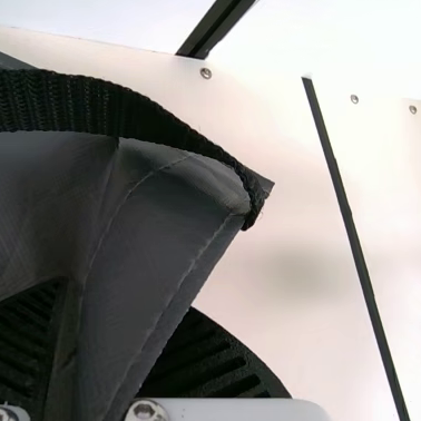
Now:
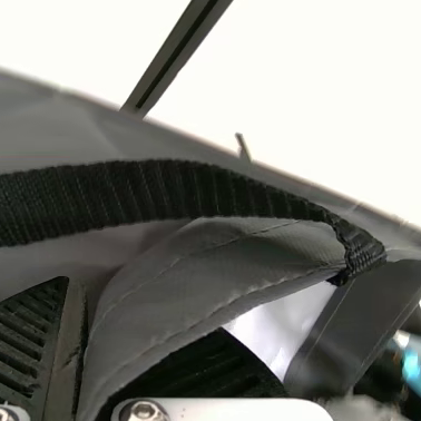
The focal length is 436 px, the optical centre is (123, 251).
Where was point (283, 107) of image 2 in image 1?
[360, 52]
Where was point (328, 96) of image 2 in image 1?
[413, 42]
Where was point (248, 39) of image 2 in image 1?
out of view
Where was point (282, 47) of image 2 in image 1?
out of view
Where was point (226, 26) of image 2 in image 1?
out of view
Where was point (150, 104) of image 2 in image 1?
[217, 37]
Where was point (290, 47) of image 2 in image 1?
out of view
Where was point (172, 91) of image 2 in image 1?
[243, 24]
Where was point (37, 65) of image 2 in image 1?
out of view
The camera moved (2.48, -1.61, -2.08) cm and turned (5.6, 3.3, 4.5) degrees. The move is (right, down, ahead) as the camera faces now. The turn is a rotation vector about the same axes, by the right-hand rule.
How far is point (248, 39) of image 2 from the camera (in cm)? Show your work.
Match in image 1: out of view, so can't triangulate
Depth ≈ 44.9 cm
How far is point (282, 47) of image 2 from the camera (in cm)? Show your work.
Match in image 1: out of view, so can't triangulate
Depth ≈ 47.4 cm
